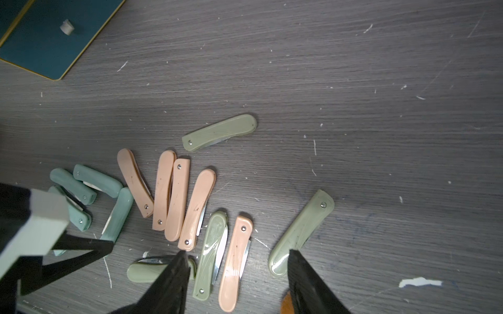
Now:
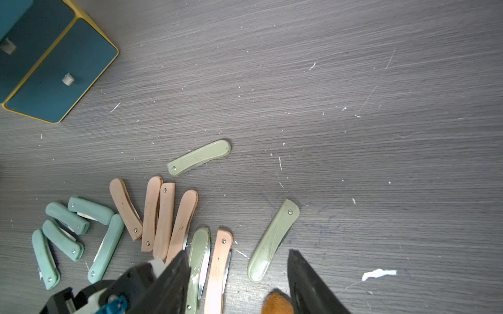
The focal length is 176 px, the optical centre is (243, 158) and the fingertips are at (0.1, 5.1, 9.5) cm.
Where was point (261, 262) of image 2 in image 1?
[284, 254]
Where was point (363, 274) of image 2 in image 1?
[401, 280]
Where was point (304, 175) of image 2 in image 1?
[342, 164]
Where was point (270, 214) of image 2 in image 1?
[299, 204]
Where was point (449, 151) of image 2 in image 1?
out of view
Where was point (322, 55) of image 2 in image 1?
[383, 15]
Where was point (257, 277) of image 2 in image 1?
[278, 270]
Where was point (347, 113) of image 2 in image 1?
[407, 93]
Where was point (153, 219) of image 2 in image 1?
[166, 196]
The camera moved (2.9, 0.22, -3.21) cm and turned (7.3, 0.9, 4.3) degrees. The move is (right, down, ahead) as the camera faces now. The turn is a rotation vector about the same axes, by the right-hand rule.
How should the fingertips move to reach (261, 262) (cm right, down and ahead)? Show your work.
Same point in image 1: (284, 254)
Lens distortion: small
Corrected for the turn = (284, 254) rotated by (-7.3, -0.9, -4.3) degrees = (293, 281)
Parallax in x = 293 − 261 = 32 px
Pixels from centre = 293 − 243 = 50 px
Depth = (focal length × move right − pixels from centre × move ahead) ÷ parallax = (176 × 2.9 − 50 × (-3.21)) ÷ 32 = (510.4 − (-160.5)) ÷ 32 = 670.9 ÷ 32 = 21.0 cm
Right of the camera ≈ 2.1 cm
Down from the camera ≈ 11.6 cm
Offset = (right, down, depth) − fingertips = (2.1, 11.6, 21.0) − (0.1, 5.1, 9.5) = (2.0, 6.5, 11.5) cm
Between the fingers? no
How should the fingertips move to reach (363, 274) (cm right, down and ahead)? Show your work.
Same point in image 1: (401, 280)
Lens distortion: small
Corrected for the turn = (401, 280) rotated by (-7.3, -0.9, -4.3) degrees = (422, 300)
Parallax in x = 422 − 363 = 59 px
Pixels from centre = 422 − 243 = 179 px
Depth = (focal length × move right − pixels from centre × move ahead) ÷ parallax = (176 × 2.9 − 179 × (-3.21)) ÷ 59 = (510.4 − (-574.59)) ÷ 59 = 1084.99 ÷ 59 = 18.4 cm
Right of the camera ≈ 12.6 cm
Down from the camera ≈ 11.4 cm
Offset = (right, down, depth) − fingertips = (12.6, 11.4, 18.4) − (0.1, 5.1, 9.5) = (12.5, 6.3, 8.9) cm
Between the fingers? no
